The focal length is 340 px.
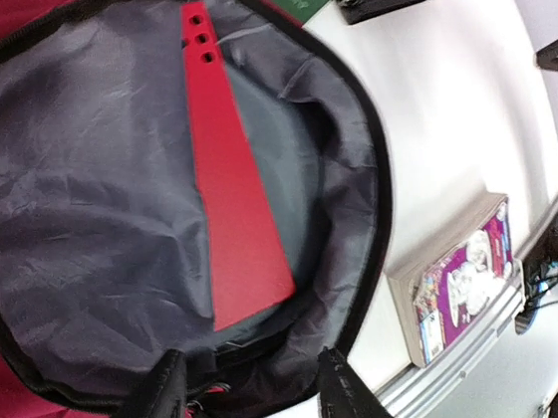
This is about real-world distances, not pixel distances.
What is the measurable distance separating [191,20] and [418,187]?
269 mm

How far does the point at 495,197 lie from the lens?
1.208ft

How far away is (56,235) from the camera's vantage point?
0.157 meters

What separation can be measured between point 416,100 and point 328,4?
136 millimetres

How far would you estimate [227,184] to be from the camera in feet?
0.770

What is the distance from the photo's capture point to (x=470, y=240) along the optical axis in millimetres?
338

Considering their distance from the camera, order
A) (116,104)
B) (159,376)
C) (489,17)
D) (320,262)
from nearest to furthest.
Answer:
(159,376)
(116,104)
(320,262)
(489,17)

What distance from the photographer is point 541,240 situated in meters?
0.444

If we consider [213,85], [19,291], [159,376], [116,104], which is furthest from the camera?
[213,85]

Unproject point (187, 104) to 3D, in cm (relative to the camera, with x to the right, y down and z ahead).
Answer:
(-5.8, -6.7, 20.3)

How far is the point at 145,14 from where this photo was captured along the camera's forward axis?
0.171m

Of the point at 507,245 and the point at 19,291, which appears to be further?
the point at 507,245

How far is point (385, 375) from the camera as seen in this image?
0.345 meters

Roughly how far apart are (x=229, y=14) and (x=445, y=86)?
268mm

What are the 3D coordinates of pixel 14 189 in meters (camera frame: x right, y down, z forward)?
(-0.141, -0.009, 0.142)

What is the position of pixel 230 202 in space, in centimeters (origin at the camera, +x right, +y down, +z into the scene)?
(-3.4, -0.5, 23.7)

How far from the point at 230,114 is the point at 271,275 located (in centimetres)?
12.2

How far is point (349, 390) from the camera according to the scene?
0.072m

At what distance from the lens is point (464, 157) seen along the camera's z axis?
368 mm

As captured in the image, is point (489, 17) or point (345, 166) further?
point (489, 17)

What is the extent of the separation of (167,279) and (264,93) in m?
0.150

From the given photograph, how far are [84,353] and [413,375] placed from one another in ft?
1.155

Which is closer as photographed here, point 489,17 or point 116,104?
point 116,104
